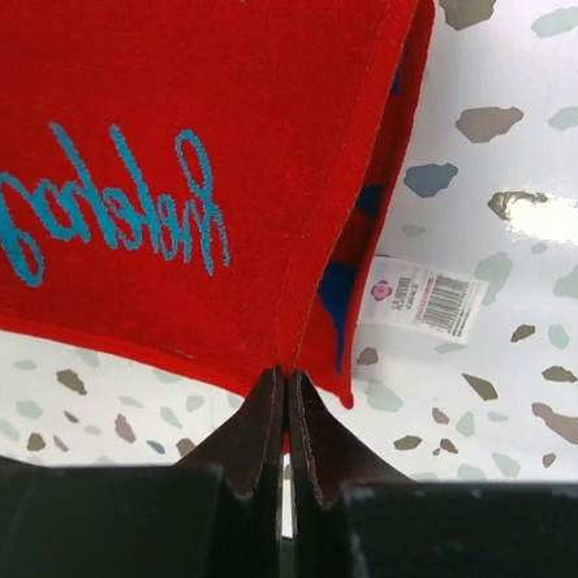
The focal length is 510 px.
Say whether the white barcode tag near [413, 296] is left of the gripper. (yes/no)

no

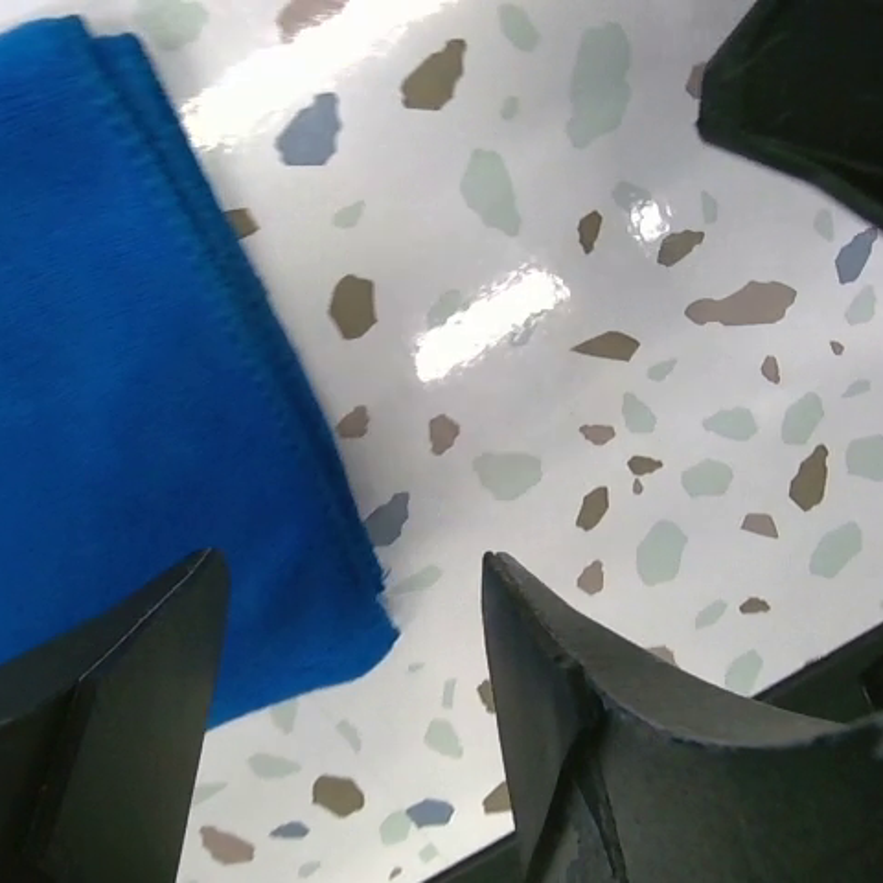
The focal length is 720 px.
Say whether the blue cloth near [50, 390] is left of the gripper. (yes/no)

yes

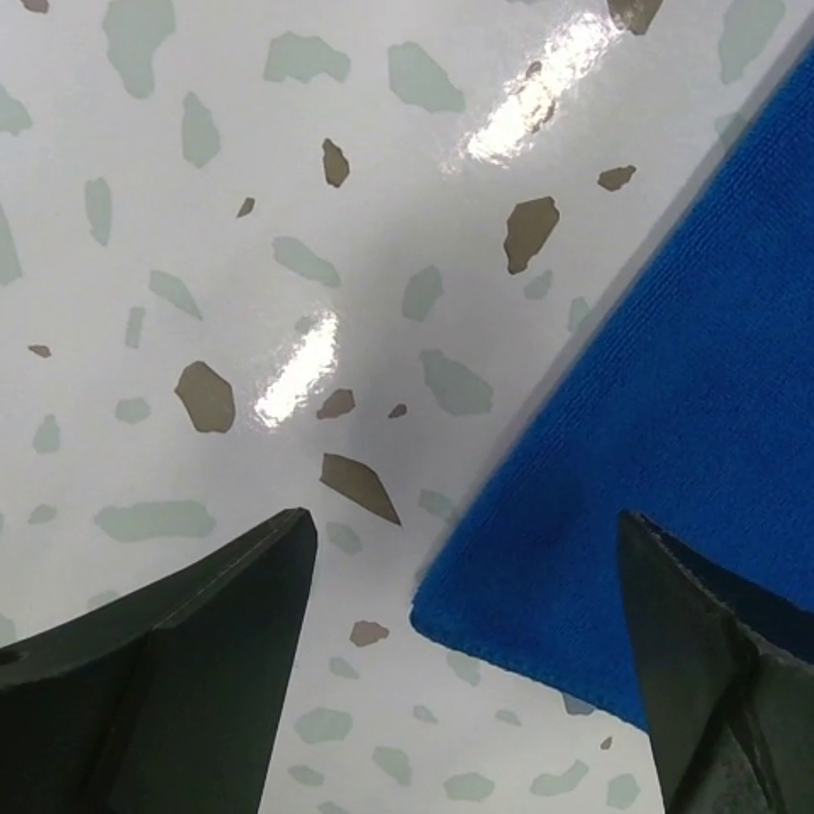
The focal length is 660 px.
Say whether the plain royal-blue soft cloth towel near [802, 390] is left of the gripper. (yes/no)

no

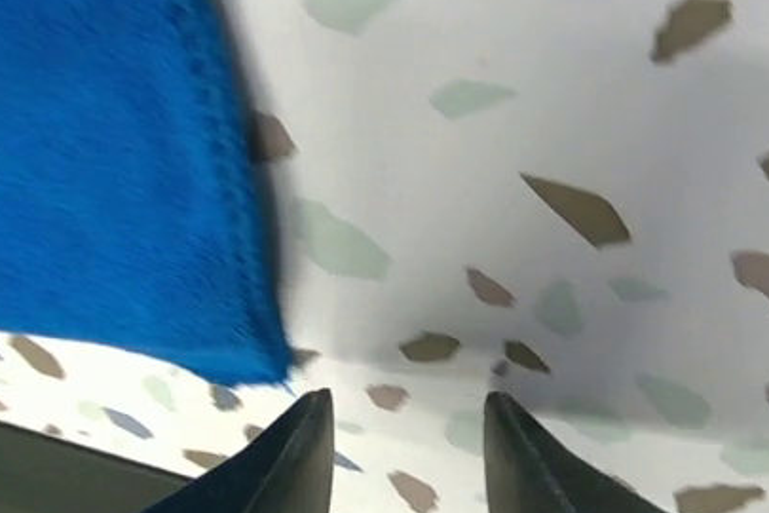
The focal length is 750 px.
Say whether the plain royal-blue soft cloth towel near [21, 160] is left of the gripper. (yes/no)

yes

